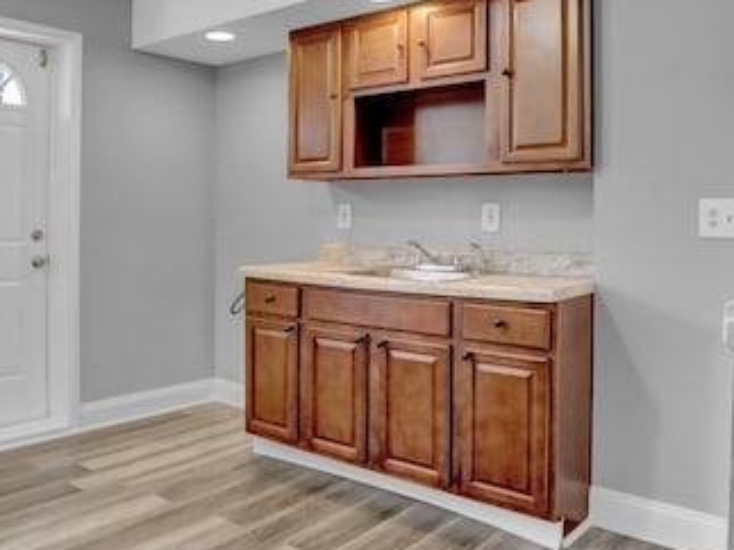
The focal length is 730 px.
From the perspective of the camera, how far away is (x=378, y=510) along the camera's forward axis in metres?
3.07

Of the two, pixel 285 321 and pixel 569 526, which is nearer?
pixel 569 526

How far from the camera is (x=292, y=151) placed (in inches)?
150

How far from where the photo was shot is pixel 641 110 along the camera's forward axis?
2853mm

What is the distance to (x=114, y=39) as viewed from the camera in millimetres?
4002

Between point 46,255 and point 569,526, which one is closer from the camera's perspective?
point 569,526

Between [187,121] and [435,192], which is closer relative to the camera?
[435,192]

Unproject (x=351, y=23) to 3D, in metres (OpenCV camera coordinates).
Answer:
(-0.08, -1.23, 3.52)

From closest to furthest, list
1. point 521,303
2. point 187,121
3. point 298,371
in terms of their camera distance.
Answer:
point 521,303
point 298,371
point 187,121

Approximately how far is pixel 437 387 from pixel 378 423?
0.35 m

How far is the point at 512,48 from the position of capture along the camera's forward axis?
9.92 feet

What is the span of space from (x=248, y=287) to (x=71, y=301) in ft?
3.46

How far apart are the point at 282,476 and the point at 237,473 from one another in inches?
8.3

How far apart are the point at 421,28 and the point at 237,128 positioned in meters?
1.65

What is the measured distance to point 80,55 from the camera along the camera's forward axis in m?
3.80

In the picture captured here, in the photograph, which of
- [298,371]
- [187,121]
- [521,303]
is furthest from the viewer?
[187,121]

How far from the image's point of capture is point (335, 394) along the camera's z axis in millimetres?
3308

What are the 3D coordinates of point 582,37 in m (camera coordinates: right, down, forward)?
(0.82, -0.92, 2.88)

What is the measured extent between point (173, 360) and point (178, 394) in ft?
0.70

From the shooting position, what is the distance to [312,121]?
372 cm

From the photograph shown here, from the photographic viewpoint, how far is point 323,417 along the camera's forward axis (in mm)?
3350

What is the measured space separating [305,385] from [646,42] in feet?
6.55

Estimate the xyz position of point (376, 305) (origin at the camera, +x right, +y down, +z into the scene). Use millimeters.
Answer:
(28, 126, 3141)
